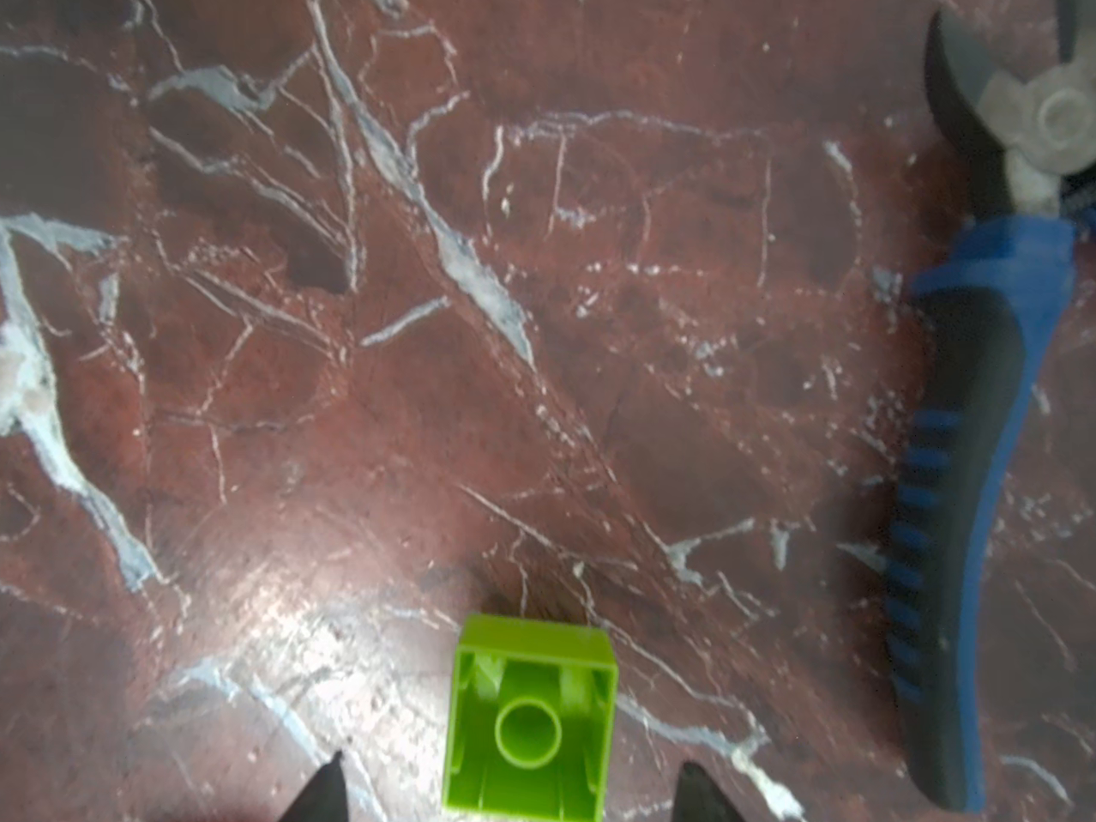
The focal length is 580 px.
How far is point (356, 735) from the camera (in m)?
0.14
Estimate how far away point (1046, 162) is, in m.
0.11
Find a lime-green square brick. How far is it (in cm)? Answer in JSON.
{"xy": [534, 673], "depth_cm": 11.9}
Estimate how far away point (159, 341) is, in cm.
13.5
